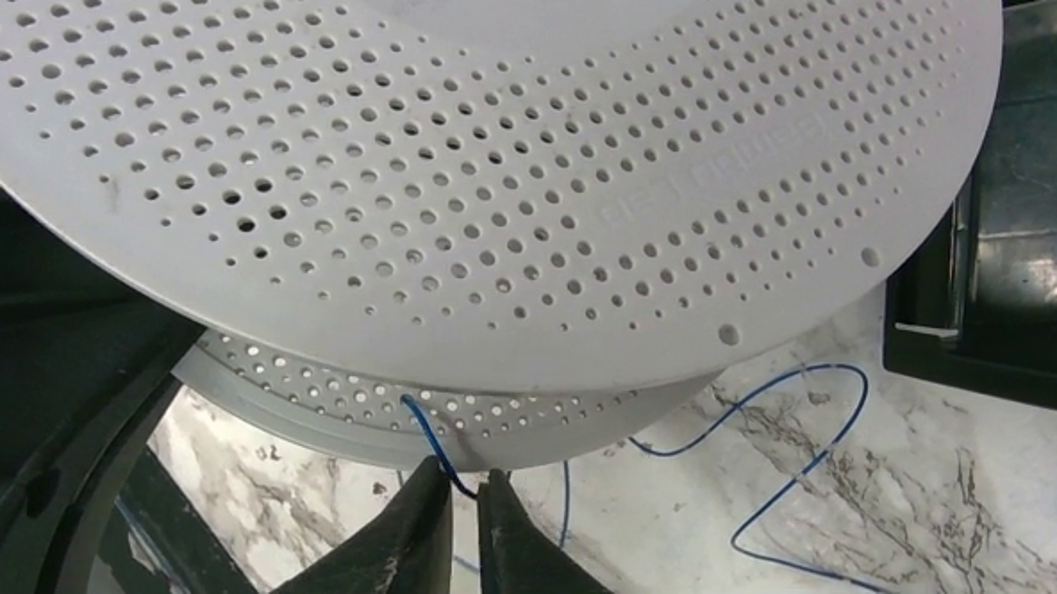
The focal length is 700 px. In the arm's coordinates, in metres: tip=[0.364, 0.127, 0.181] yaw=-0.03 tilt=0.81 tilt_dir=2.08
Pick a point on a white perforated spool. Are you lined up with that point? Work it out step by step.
White perforated spool: at (416, 172)
Going straight down, the gripper lands at: (506, 459)
Offset right in the picture ≈ 0.011 m (measured parallel to the ground, though from here the point appears left of the landing spot)
Offset up in the picture ≈ 0.060 m
Picture right, in the arm's axes = (cos(yaw), sin(yaw)) = (cos(-0.03), sin(-0.03)) = (1.000, -0.030)
Picture up, in the arm's axes = (-sin(yaw), cos(yaw)) = (0.030, 1.000)
Move = offset right × picture right + offset up × picture up = 0.011 × (1.000, -0.030) + 0.060 × (0.030, 1.000) = (0.013, 0.060) m
Target = tip + move = (0.364, 0.127) + (0.013, 0.060) = (0.377, 0.187) m
Distance to move = √(0.013² + 0.060²) = 0.061 m
Lined up (within 0.02 m)? 0.061 ≥ 0.02, so no
